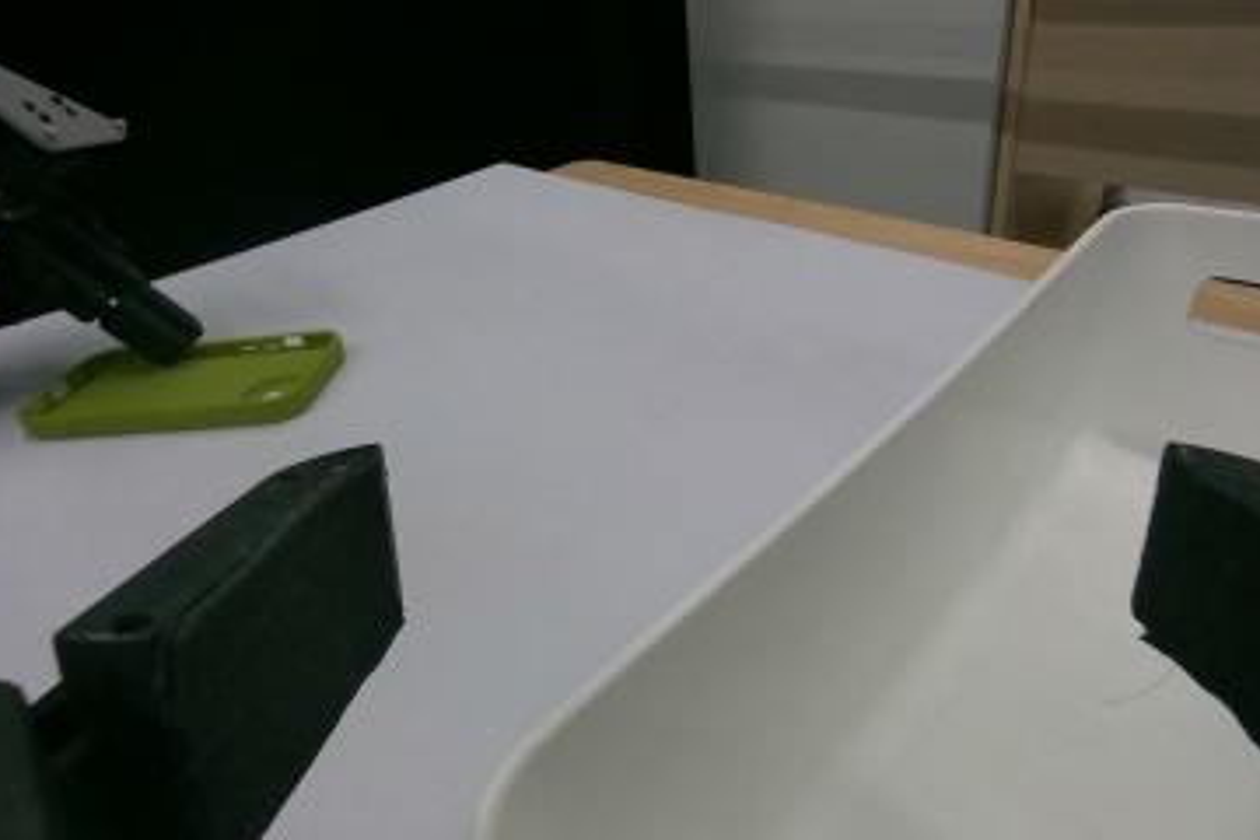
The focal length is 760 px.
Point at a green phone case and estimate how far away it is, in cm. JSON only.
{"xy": [250, 379], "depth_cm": 40.9}
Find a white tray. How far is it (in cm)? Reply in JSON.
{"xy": [901, 684], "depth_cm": 21.5}
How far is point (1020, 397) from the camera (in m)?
0.226
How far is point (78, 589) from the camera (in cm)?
28.7
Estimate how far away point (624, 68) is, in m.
1.480
